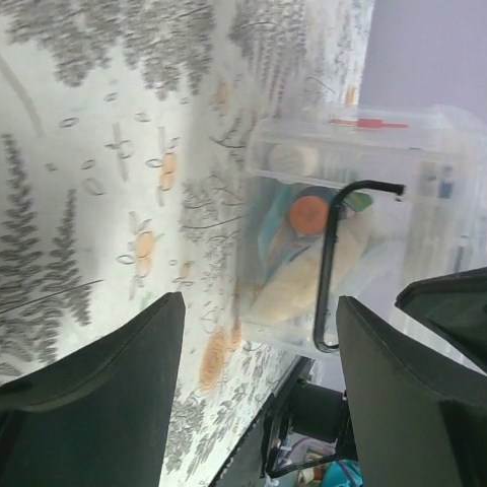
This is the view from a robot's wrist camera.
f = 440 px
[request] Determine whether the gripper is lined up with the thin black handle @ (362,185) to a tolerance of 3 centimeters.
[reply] no
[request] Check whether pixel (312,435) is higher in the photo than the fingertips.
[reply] no
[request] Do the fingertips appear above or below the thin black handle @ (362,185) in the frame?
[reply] below
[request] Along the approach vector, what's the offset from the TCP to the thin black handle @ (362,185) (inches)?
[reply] 3.9
